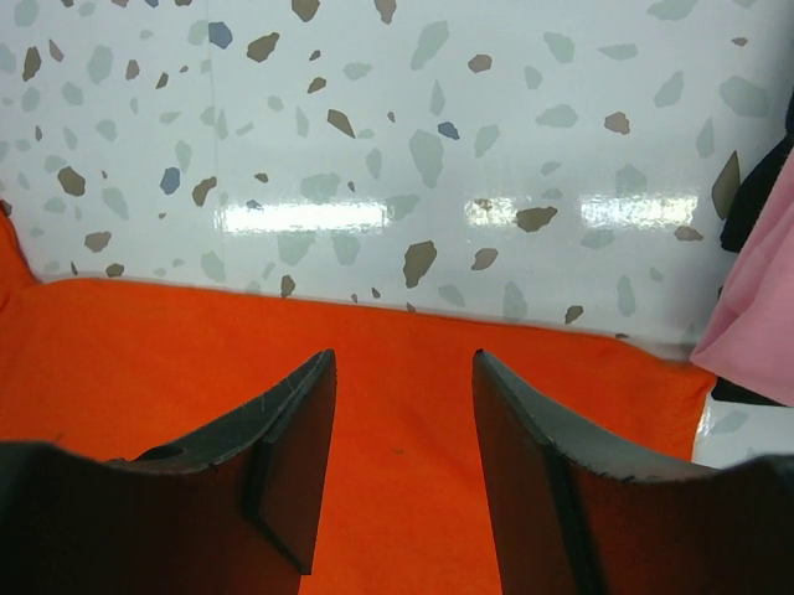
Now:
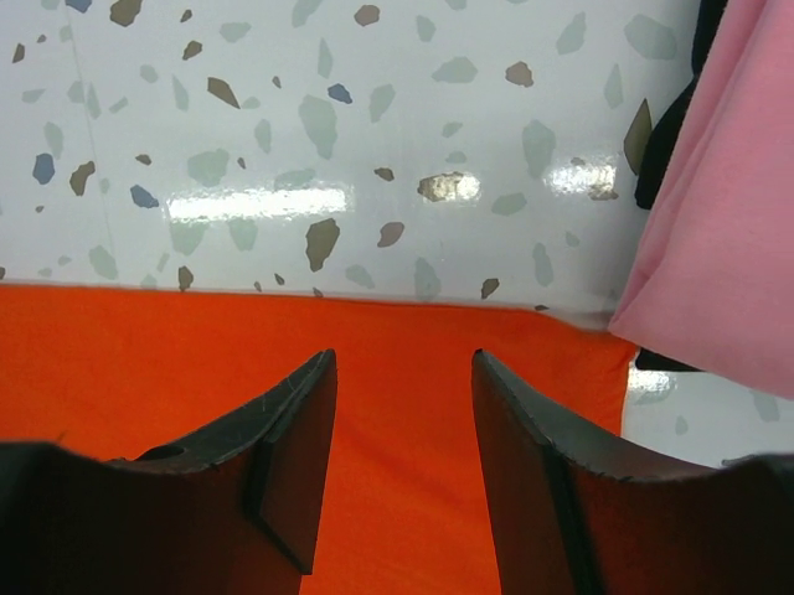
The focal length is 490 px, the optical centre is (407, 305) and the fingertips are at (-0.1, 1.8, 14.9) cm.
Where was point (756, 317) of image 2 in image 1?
out of view
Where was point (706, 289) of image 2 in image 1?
out of view
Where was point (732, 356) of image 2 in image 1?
out of view
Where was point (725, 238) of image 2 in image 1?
out of view
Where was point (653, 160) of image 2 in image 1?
[742, 207]
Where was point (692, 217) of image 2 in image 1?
[787, 264]
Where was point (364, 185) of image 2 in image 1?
[463, 213]
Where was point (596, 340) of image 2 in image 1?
[675, 369]
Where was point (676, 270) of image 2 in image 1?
[768, 311]
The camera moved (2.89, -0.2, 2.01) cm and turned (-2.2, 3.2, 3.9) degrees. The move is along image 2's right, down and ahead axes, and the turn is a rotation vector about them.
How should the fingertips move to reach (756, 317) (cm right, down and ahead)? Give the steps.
Same point in image 1: out of view, so can't triangulate
Depth ≈ 14.3 cm
Right of the camera = (x − centre x) × depth / focal length = (756 − 407) × 14.3 / 490 = 10.2 cm
Down from the camera = (y − centre y) × depth / focal length = (317 − 305) × 14.3 / 490 = 0.4 cm
Offset = (right, down, depth) − fingertips = (10.2, 0.4, 14.3) − (-0.1, 1.8, 14.9) = (10.3, -1.4, -0.6) cm
Is that point where the fingertips would close? no
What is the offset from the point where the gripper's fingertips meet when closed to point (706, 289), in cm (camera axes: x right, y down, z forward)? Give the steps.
Same point in image 1: out of view, so can't triangulate
Depth ≈ 14.4 cm
Right of the camera = (x − centre x) × depth / focal length = (706 − 407) × 14.4 / 490 = 8.8 cm
Down from the camera = (y − centre y) × depth / focal length = (289 − 305) × 14.4 / 490 = -0.5 cm
Offset = (right, down, depth) − fingertips = (8.8, -0.5, 14.4) − (-0.1, 1.8, 14.9) = (8.9, -2.3, -0.5) cm
Is that point where the fingertips would close? no
